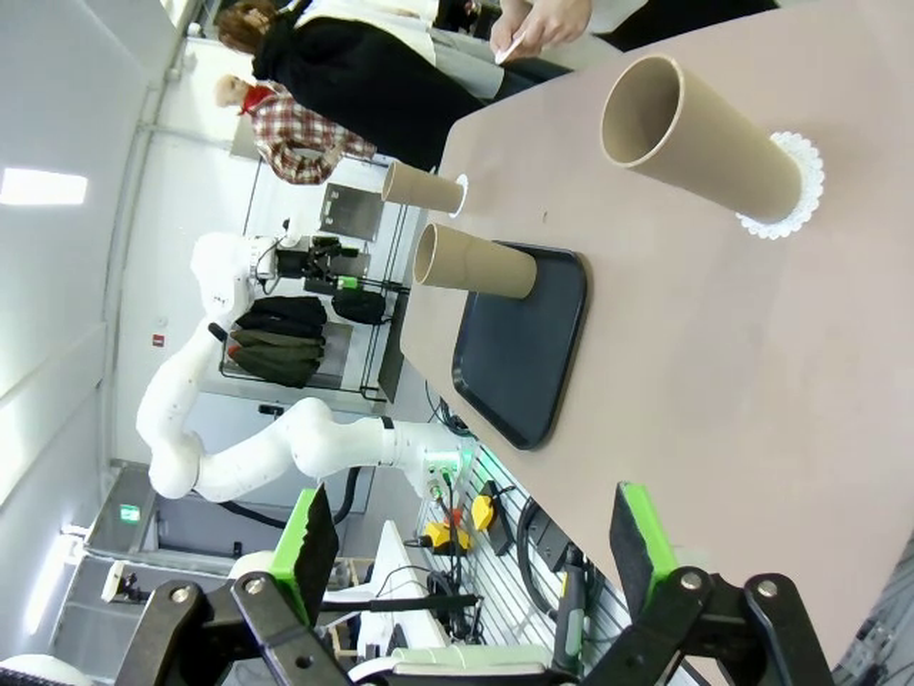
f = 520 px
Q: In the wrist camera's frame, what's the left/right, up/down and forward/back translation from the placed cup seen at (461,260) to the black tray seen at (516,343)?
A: right 7.9 cm, then down 10.5 cm, then forward 8.4 cm
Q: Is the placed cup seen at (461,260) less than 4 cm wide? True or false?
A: false
